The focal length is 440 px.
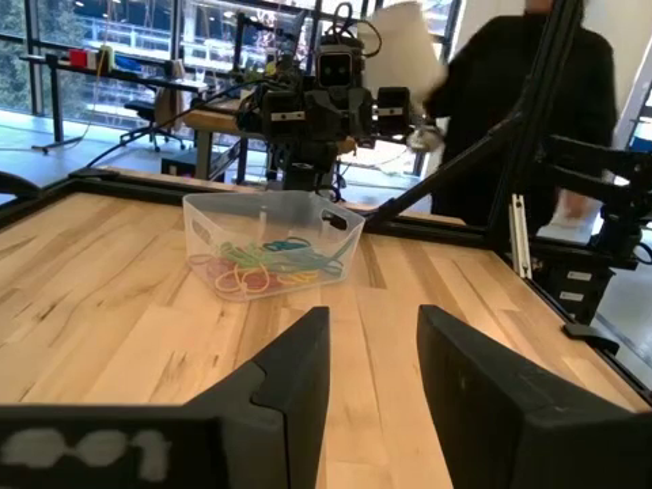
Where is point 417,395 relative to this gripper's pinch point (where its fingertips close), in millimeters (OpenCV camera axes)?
(67, 112, 270)

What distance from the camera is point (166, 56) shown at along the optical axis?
3.917 m

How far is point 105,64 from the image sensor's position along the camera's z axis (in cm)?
361.2

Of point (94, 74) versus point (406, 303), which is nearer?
point (406, 303)

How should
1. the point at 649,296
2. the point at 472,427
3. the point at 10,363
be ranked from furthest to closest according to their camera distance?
the point at 649,296 → the point at 10,363 → the point at 472,427

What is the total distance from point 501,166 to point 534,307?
0.329 m

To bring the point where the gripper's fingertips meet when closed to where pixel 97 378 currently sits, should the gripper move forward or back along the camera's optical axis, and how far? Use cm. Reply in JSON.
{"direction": "forward", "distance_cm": 23.2}

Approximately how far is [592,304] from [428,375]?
2.879 feet

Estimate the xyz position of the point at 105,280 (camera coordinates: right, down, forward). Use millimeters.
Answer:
(-238, 39, 479)

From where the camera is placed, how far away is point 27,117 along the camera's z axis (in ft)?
13.599

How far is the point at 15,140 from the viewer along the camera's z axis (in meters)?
3.757

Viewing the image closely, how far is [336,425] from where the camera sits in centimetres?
33.2

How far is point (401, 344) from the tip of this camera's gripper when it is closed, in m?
0.359

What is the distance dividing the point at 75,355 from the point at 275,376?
36.0 centimetres

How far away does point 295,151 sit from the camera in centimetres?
67.3

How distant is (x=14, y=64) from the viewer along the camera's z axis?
4.014m

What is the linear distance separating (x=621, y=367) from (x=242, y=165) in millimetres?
2602

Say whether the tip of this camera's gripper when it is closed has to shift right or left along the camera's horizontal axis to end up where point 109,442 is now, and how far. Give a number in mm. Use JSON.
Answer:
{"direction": "left", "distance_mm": 31}

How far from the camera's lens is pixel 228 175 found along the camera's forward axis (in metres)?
2.879

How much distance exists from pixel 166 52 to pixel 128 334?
13.542 feet

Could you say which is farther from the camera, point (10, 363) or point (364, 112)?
point (364, 112)

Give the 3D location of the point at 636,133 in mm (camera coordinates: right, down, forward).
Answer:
(2481, -885, 3416)

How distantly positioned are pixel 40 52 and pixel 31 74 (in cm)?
21.3

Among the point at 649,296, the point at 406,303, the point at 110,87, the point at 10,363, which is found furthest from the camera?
the point at 110,87

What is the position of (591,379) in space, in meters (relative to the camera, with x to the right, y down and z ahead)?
(0.276, 0.141, 0.444)

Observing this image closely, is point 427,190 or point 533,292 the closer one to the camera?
point 533,292

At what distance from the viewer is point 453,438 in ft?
0.272
